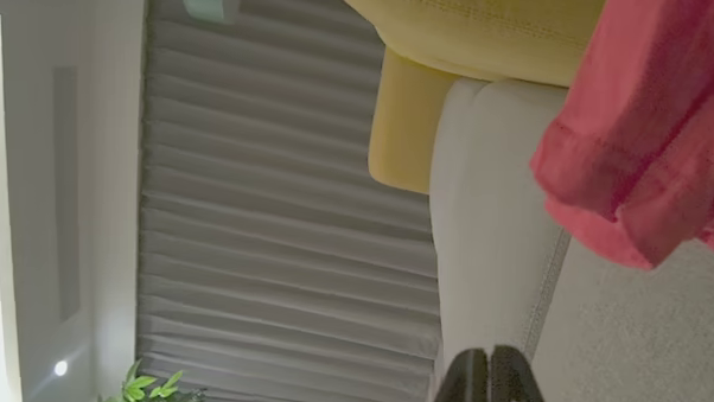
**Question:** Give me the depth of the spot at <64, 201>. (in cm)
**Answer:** 397.5

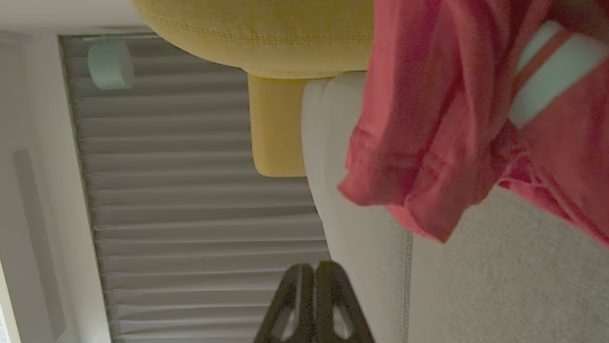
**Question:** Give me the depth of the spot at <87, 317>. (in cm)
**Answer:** 412.0

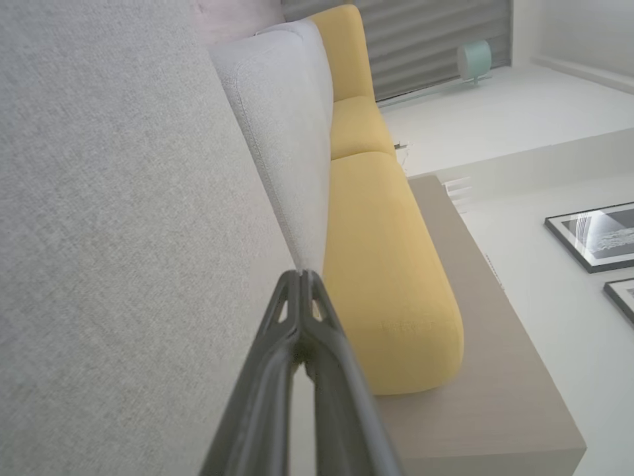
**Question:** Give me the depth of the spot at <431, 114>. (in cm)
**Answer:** 281.8

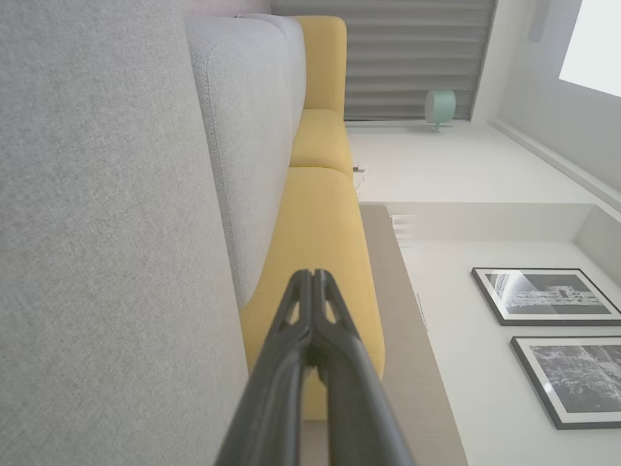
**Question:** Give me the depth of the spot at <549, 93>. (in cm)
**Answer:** 286.0

